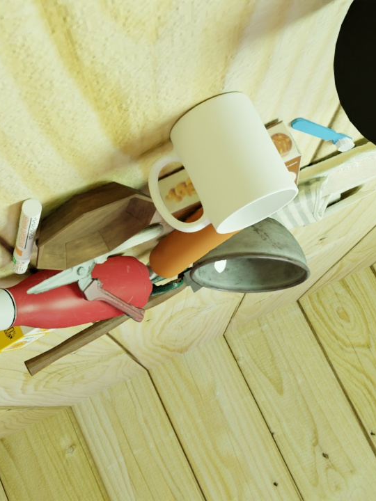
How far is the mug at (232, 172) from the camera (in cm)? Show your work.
Opposite edges: (154, 205), (271, 137)
True size across the view: about 11.2 cm
Size in the image = sqrt((271 - 154)^2 + (205 - 137)^2) = 135 px
Focal length: about 640 px
Depth = focal length * true size / size in the image = 640 * 11.2 / 135 = 53.1 cm
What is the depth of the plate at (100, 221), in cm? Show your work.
Opposite edges: (31, 261), (155, 208)
True size across the view: about 12.8 cm
Size in the image = sqrt((155 - 31)^2 + (261 - 208)^2) = 135 px
Depth = focal length * true size / size in the image = 640 * 12.8 / 135 = 60.7 cm
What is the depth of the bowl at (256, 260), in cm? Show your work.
Opposite edges: (196, 283), (295, 238)
True size across the view: about 13.4 cm
Size in the image = sqrt((295 - 196)^2 + (283 - 238)^2) = 109 px
Depth = focal length * true size / size in the image = 640 * 13.4 / 109 = 78.7 cm
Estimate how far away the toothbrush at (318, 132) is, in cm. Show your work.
Opposite edges: (294, 119), (352, 148)
True size across the view: about 7.2 cm
Size in the image = sqrt((352 - 294)^2 + (148 - 119)^2) = 65 px
Depth = focal length * true size / size in the image = 640 * 7.2 / 65 = 70.9 cm
